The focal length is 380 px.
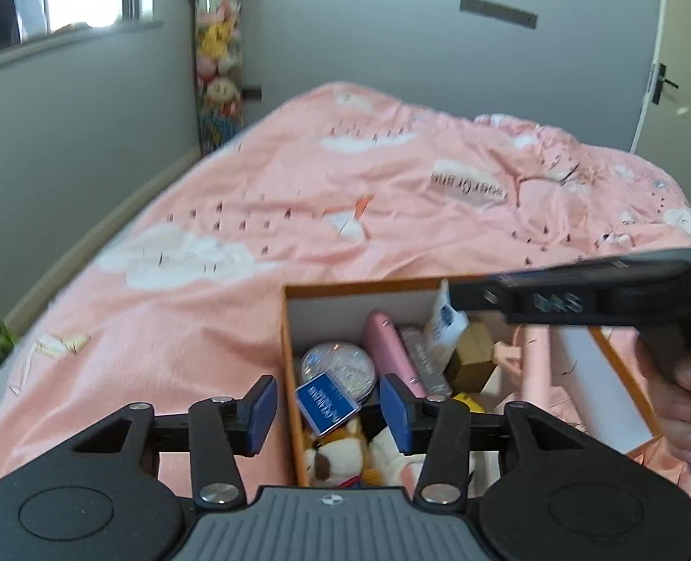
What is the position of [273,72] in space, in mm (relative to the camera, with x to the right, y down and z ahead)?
(-422, -1260, 1988)

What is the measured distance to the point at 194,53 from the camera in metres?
1.808

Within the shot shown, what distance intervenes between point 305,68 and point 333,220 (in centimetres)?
180.8

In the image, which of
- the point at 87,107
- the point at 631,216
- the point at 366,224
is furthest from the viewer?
the point at 87,107

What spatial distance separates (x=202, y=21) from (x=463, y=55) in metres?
1.469

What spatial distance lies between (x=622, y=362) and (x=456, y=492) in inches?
11.98

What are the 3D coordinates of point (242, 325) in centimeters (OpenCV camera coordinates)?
(-9.5, 4.1, 33.6)

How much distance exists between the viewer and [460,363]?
12.91 inches

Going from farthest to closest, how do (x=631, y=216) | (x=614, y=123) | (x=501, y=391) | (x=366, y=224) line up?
(x=614, y=123) > (x=631, y=216) > (x=366, y=224) > (x=501, y=391)

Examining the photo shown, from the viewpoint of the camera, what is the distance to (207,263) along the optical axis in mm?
446

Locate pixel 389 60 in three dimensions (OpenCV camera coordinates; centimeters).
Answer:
(25.2, -121.8, 181.2)

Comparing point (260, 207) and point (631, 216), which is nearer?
point (260, 207)

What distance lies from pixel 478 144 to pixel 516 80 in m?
1.392

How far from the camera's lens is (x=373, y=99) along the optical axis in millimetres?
1150

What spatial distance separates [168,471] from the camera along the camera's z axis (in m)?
0.184

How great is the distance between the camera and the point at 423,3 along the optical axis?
157.1 centimetres

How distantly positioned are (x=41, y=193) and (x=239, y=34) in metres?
1.473

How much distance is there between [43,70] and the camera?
81.2 cm

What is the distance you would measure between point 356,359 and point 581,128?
7.111ft

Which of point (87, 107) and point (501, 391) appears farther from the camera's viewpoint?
point (87, 107)

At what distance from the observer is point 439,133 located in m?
0.822

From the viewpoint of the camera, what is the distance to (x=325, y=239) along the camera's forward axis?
52.1 centimetres

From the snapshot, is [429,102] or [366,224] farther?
[429,102]
